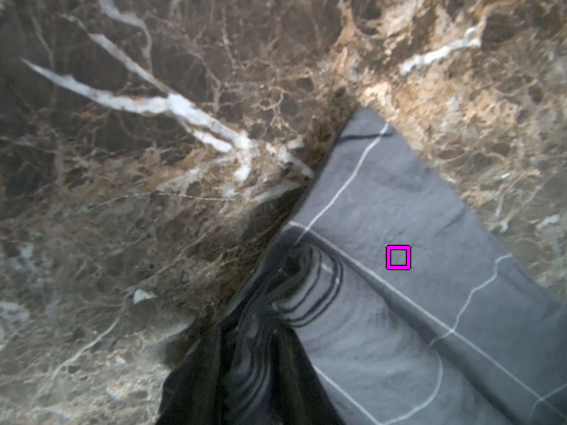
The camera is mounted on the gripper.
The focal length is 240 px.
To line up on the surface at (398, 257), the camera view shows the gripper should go up.
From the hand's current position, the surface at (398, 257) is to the right.
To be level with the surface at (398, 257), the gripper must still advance 0.9 inches.
